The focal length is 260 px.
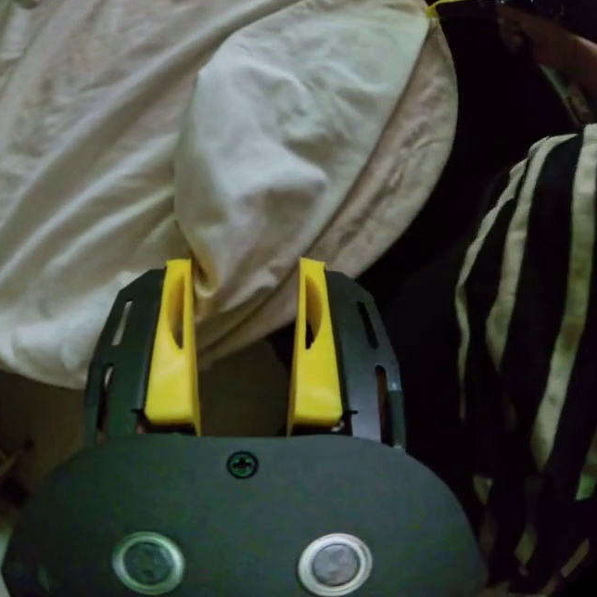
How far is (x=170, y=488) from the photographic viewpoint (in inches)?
1.66

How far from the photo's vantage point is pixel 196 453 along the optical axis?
1.92 inches

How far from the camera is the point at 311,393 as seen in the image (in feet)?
0.24

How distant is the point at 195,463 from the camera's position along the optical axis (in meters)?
0.05

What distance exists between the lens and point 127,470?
42mm

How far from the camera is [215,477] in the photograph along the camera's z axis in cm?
4.6

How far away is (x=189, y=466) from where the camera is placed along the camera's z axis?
46 millimetres
